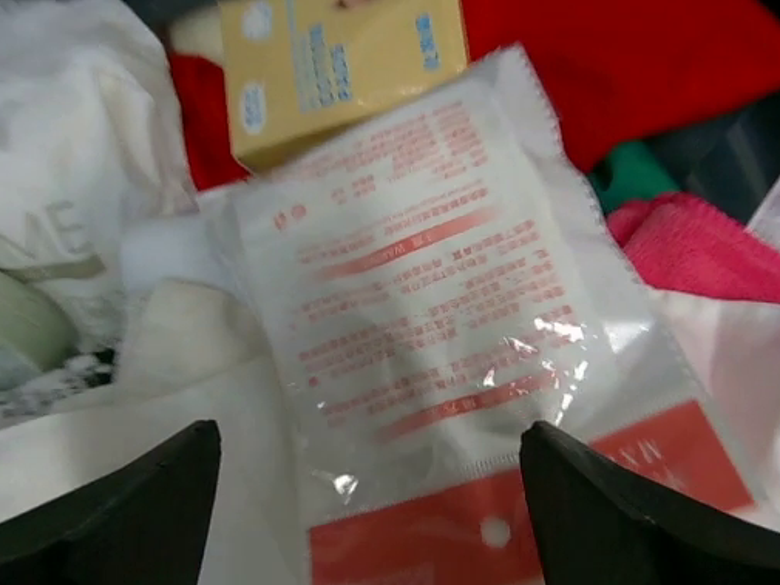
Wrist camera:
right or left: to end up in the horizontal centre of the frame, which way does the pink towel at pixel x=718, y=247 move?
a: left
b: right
a
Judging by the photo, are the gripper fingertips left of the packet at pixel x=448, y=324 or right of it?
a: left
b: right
a
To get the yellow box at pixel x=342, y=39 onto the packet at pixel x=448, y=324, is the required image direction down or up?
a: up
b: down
b
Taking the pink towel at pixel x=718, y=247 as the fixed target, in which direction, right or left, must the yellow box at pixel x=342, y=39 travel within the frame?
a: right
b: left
a
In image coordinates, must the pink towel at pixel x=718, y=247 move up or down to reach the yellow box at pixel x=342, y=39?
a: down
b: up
b
